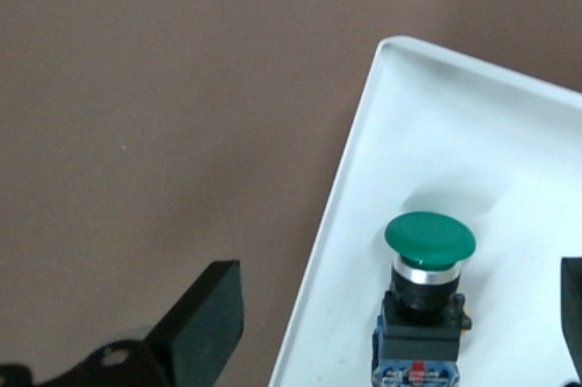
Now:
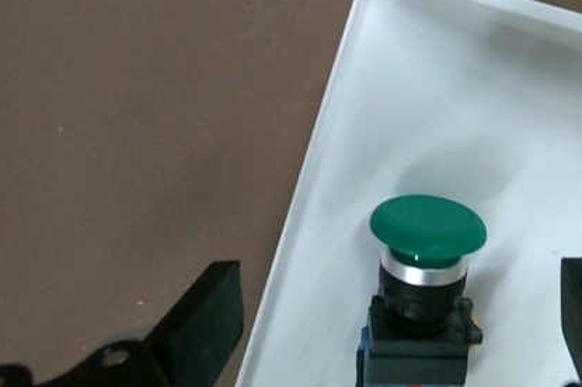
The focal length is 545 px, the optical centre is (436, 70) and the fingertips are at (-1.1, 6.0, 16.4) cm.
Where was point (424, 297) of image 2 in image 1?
[426, 293]
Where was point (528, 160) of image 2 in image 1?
[512, 186]
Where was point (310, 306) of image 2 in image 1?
[336, 298]
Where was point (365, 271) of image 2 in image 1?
[380, 272]
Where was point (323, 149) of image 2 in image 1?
[347, 175]
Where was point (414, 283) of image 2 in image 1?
[419, 282]
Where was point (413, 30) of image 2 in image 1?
[420, 82]
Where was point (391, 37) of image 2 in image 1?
[403, 88]
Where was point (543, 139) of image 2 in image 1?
[524, 169]
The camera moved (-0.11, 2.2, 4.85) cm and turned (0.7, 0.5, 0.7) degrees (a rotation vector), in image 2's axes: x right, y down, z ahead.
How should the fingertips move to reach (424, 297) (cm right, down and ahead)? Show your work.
In image 1: (426, 293)
Lens distortion: small
With the camera's turn undone = (426, 293) rotated by (-0.7, -0.5, -0.7) degrees = (424, 301)
Shift in y = 301 - 297 = 4 px, too small to triangulate
Estimated depth ≈ 16.7 cm
Right of the camera = (x - centre x) · depth / focal length = (424 - 436) · 16.7 / 545 = -0.4 cm
Down from the camera = (y - centre y) · depth / focal length = (297 - 70) · 16.7 / 545 = 7.0 cm
Offset = (right, down, depth) - fingertips = (-0.4, 7.0, 16.7) - (-1.1, 6.0, 16.4) = (0.7, 1.0, 0.3) cm
Would the fingertips close on that exact spot? maybe
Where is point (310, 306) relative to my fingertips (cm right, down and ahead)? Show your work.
In image 1: (336, 298)
Lens distortion: small
With the camera's turn undone = (336, 298) rotated by (-0.7, -0.5, -0.7) degrees = (333, 307)
Shift in x = 333 - 310 = 23 px
Pixels from centre = 333 - 436 = -103 px
Depth = (focal length · move right - pixels from centre · move ahead) / shift = (545 · (-0.11) - (-103) · 4.85) / 23 = (-59.95 - (-499.55)) / 23 = 439.6 / 23 = 19.1 cm
Right of the camera = (x - centre x) · depth / focal length = (310 - 436) · 19.1 / 545 = -4.4 cm
Down from the camera = (y - centre y) · depth / focal length = (306 - 70) · 19.1 / 545 = 8.3 cm
Offset = (right, down, depth) - fingertips = (-4.4, 8.3, 19.1) - (-1.1, 6.0, 16.4) = (-3.3, 2.3, 2.7) cm
Would the fingertips close on that exact spot? no
